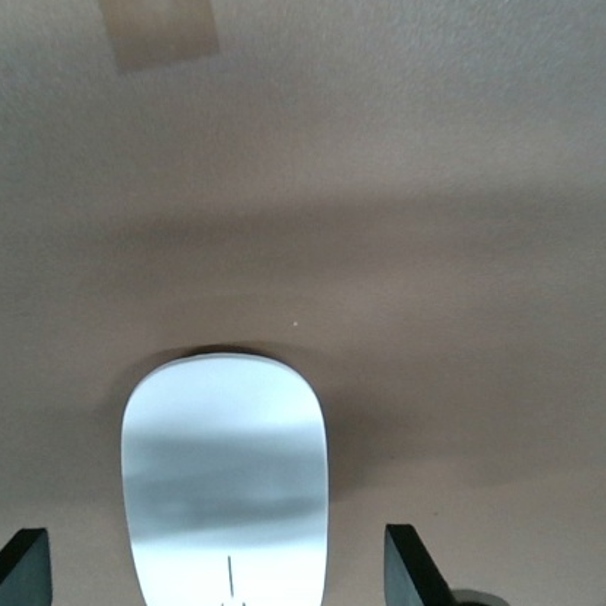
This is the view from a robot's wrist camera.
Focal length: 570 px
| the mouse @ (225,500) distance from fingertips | 1.2 centimetres |
